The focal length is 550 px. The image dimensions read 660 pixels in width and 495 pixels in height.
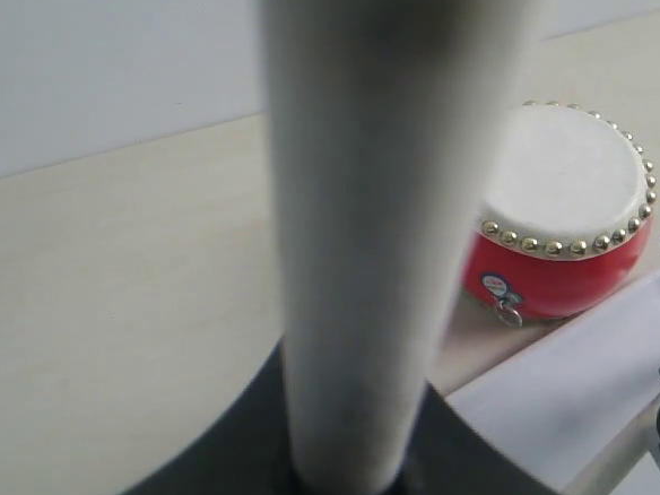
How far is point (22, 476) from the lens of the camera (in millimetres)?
400

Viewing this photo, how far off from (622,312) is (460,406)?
14.2 cm

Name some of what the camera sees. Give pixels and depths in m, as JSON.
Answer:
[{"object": "red drum", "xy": [567, 203], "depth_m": 0.342}]

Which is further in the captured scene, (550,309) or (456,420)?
(550,309)

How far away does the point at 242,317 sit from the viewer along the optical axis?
0.45 meters

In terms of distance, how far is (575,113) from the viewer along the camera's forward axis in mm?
381

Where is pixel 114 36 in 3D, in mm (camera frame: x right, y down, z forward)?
(-180, -177, 467)

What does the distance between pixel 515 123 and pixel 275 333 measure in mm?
237

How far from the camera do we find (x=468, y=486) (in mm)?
66

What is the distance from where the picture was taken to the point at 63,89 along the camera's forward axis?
0.50 meters

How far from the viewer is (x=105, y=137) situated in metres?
0.56

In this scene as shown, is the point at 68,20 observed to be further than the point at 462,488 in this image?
Yes

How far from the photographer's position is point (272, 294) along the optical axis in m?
0.46

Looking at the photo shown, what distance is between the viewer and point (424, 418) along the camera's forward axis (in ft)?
0.27

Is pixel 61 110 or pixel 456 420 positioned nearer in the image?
pixel 456 420

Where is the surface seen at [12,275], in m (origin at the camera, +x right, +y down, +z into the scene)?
(-0.278, 0.024, 0.500)

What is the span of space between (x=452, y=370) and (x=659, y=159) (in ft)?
0.90

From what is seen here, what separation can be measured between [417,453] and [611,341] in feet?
1.26
